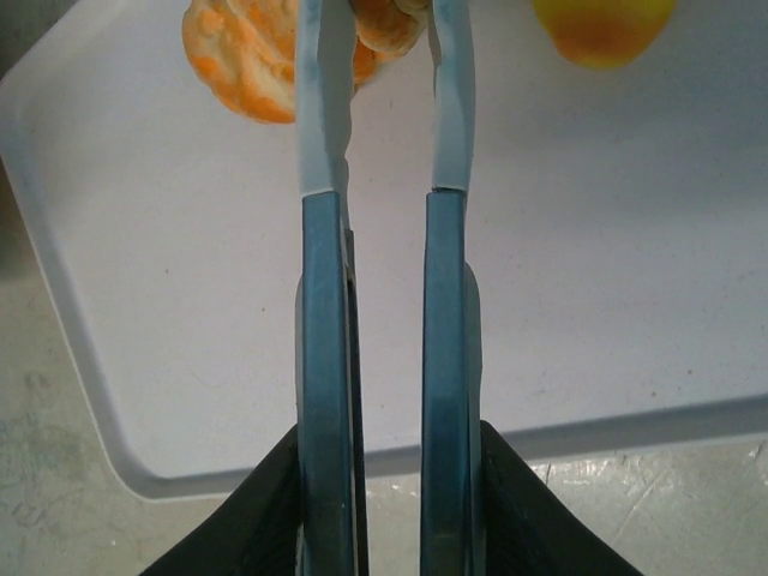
Moving the gripper left: does that take it away from the orange fake bread at [238, 41]?
[1] No
[2] Yes
-> [1]
Do your fingertips sit right of the tray at [617, 221]?
[1] No
[2] Yes
-> [1]
From the orange fake bread at [238, 41], is the tray at [617, 221] down or up in the frame?
[1] down
[2] up
-> [1]
